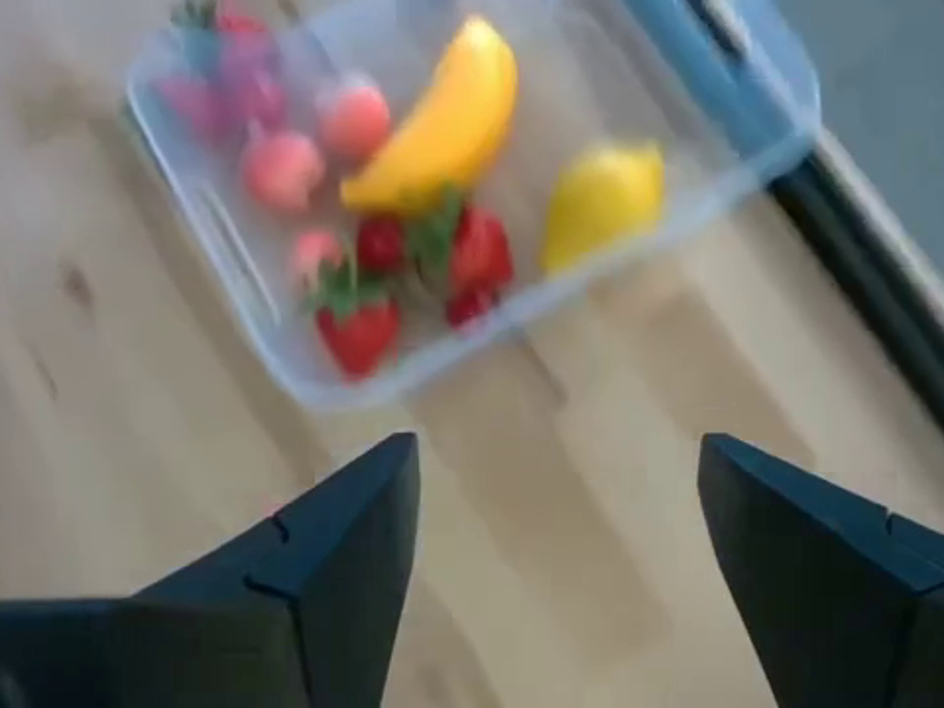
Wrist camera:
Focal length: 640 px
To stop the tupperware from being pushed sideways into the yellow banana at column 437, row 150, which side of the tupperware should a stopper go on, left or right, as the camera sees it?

Left.

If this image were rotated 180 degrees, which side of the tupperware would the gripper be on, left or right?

Right.

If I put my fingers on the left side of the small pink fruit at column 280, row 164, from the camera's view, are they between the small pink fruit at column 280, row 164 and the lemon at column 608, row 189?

No.

